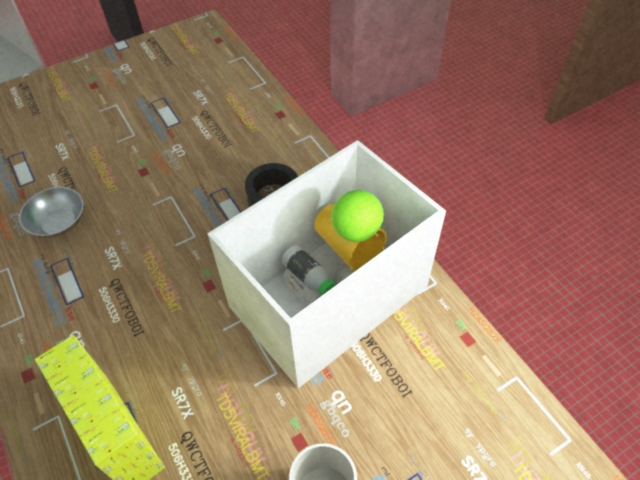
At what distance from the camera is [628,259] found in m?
2.07

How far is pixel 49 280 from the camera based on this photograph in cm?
109.1

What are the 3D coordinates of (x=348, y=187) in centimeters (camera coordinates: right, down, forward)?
(5.1, -9.4, 104.7)

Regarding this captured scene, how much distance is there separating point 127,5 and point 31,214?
1.41 metres

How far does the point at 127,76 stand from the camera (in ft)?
4.71

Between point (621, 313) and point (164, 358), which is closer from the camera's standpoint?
point (164, 358)

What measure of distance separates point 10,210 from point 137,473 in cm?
64.7

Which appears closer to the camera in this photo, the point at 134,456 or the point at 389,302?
the point at 134,456

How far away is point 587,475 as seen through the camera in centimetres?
86.9

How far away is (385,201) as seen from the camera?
100.4 centimetres

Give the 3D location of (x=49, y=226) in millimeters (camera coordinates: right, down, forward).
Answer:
(-537, -27, 1161)

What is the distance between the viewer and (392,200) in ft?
3.23

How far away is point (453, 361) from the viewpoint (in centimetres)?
98.0

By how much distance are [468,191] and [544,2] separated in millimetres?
1392

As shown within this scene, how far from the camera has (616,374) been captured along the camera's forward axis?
1.82 meters

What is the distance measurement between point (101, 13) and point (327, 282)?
2.66 meters

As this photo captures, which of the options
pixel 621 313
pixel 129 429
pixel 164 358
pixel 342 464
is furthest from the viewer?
pixel 621 313
